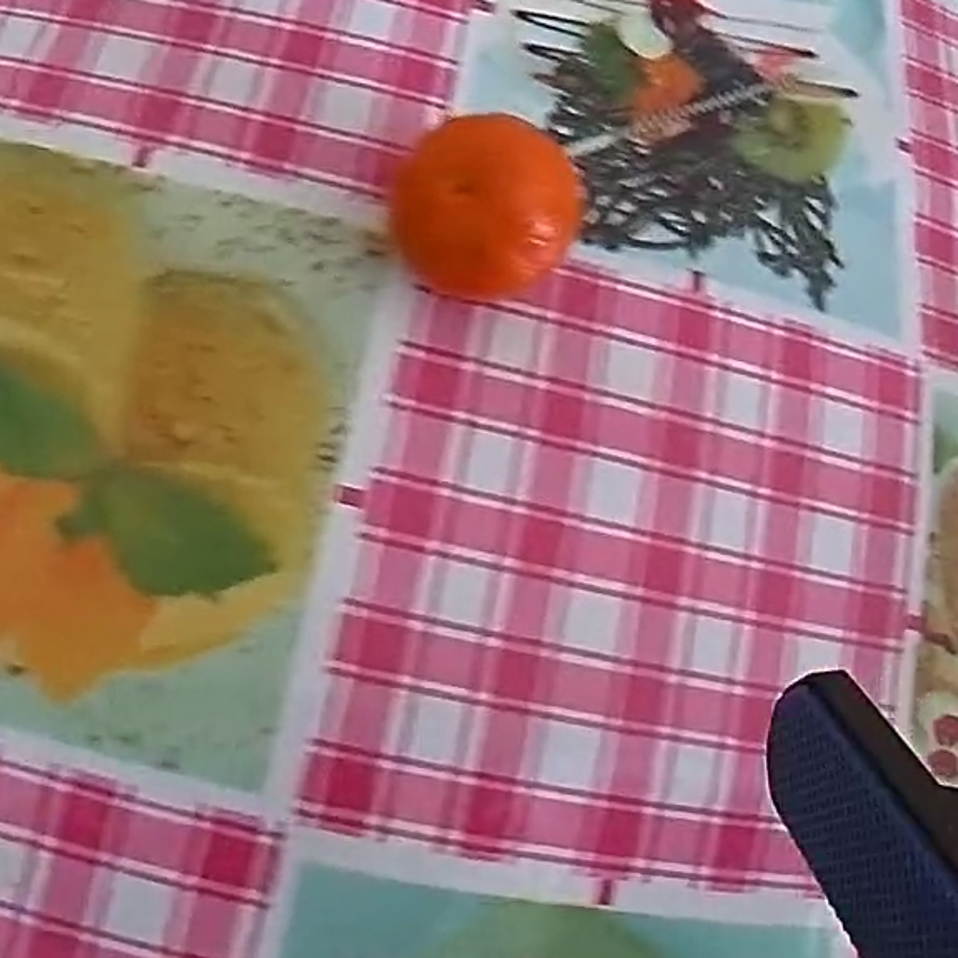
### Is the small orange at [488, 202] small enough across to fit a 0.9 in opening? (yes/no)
No

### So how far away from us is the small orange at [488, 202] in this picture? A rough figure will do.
About 7 in

